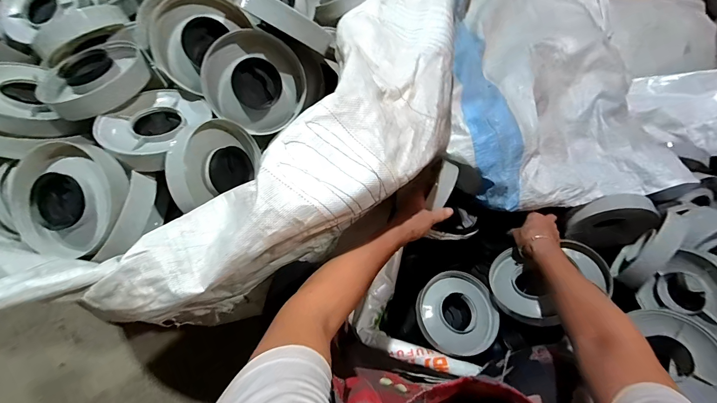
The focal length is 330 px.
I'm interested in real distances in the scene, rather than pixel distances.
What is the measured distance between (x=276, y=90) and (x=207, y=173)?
7.13 inches

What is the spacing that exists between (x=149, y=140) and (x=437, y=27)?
0.520 metres

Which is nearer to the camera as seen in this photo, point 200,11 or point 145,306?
point 145,306

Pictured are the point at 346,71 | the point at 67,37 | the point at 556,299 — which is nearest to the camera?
the point at 346,71

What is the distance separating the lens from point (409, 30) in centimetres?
59.1

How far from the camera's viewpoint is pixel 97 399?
0.829 metres

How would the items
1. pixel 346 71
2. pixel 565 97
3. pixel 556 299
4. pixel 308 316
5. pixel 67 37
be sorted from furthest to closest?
pixel 565 97, pixel 67 37, pixel 556 299, pixel 346 71, pixel 308 316

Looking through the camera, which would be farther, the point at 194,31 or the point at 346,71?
the point at 194,31

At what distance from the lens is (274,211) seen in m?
0.350

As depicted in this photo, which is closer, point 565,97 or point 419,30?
point 419,30

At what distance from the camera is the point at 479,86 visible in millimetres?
700

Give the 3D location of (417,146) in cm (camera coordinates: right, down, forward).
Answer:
(8.8, -8.1, 48.2)

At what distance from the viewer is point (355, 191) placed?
1.284 ft

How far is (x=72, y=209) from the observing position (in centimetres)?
45.8

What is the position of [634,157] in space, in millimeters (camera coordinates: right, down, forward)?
(568, -90, 672)

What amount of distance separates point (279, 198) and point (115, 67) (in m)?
0.416

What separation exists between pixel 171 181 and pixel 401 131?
31.8 centimetres

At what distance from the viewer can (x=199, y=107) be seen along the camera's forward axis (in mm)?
540

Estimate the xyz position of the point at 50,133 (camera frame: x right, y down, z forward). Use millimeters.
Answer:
(-482, -106, 512)

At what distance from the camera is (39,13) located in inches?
25.72

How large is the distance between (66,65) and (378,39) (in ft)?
1.596

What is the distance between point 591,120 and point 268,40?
0.710 metres

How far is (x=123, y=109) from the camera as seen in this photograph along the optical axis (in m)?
0.504
